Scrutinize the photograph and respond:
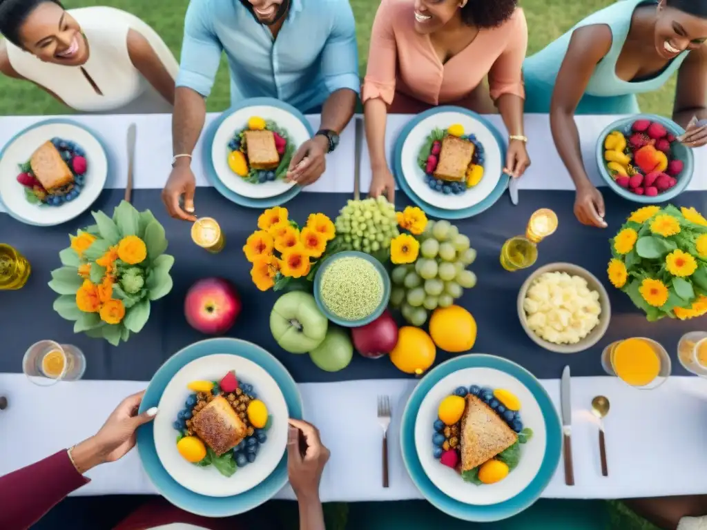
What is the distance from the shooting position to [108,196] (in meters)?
1.06

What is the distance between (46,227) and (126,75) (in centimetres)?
57

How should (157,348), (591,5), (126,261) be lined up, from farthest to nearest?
(591,5) → (157,348) → (126,261)

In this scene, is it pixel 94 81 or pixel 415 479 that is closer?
pixel 415 479

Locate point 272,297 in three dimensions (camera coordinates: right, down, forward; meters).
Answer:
(-0.19, 0.07, 1.01)

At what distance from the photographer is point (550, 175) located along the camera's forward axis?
1090 mm

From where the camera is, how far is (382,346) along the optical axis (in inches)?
35.4

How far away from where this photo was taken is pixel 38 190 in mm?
1021

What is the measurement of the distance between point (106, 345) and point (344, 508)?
3.32 feet

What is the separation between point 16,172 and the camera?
104 centimetres

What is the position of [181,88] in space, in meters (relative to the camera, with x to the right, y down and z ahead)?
(-0.45, -0.47, 1.17)

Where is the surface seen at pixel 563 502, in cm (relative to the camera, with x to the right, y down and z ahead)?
(55, 62, 116)

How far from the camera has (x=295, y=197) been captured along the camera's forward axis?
1.06 meters

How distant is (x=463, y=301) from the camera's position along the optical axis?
39.9 inches

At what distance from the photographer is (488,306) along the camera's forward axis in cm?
101

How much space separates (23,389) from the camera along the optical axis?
3.19 feet

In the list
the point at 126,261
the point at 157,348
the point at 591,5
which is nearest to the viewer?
the point at 126,261

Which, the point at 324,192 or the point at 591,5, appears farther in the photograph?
the point at 591,5

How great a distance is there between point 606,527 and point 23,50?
1.95 metres

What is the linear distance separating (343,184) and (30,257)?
76cm

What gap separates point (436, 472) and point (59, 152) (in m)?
1.12

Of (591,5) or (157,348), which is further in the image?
(591,5)

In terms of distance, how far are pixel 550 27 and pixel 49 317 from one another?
7.77 ft
